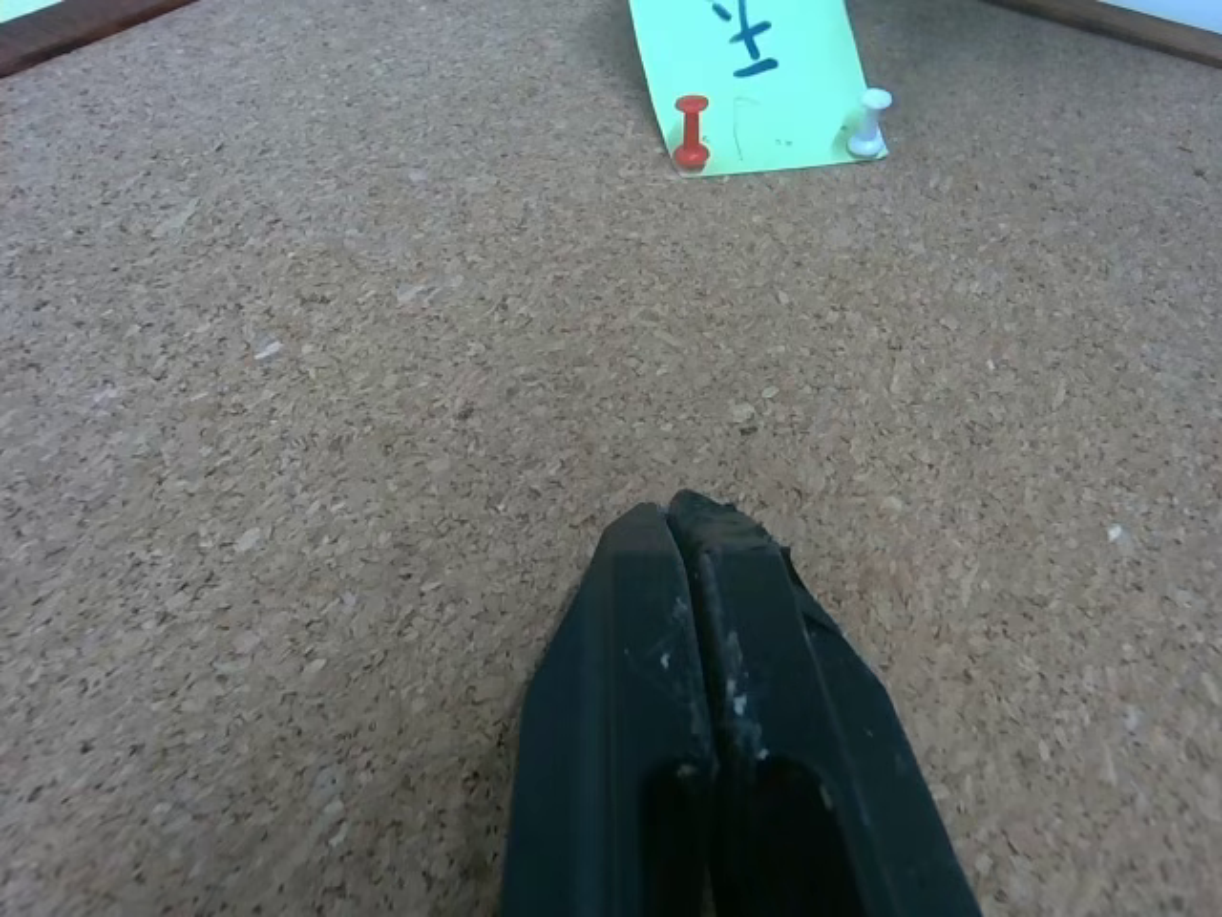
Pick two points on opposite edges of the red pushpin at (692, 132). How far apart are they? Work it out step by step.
Actual span ≈ 1.5 cm
Endpoints: (692, 96), (692, 170)
Span in the image = 170 − 96 = 74 px
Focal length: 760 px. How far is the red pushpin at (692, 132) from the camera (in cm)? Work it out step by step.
Distance = focal length × actual span ÷ span in the image = 760 × 1.5 ÷ 74 = 15.4 cm
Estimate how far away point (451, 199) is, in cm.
14.9
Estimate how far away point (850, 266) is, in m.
0.15
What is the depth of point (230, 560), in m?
0.10
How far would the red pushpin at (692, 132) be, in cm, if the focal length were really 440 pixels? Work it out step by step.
Distance = focal length × actual span ÷ span in the image = 440 × 1.5 ÷ 74 = 8.9 cm
